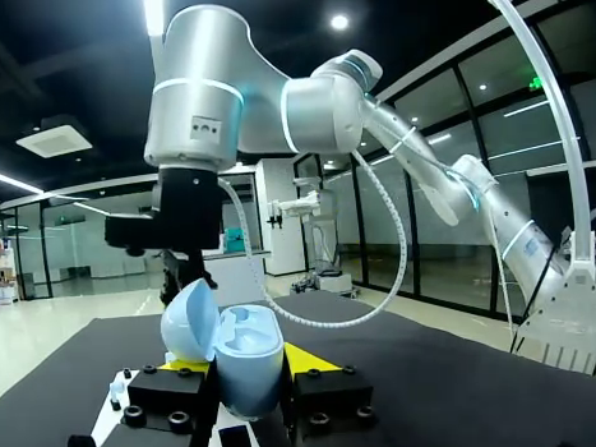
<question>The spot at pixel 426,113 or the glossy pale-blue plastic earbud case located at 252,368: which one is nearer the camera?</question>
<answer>the glossy pale-blue plastic earbud case located at 252,368</answer>
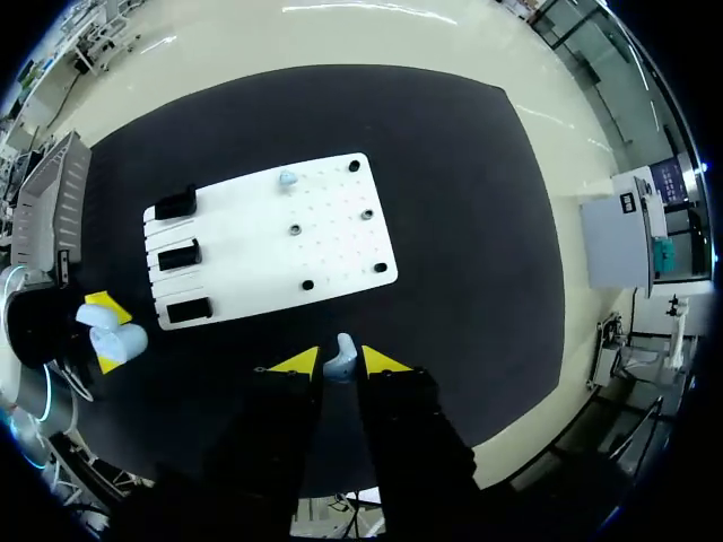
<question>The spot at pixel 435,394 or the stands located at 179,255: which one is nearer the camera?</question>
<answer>the spot at pixel 435,394</answer>
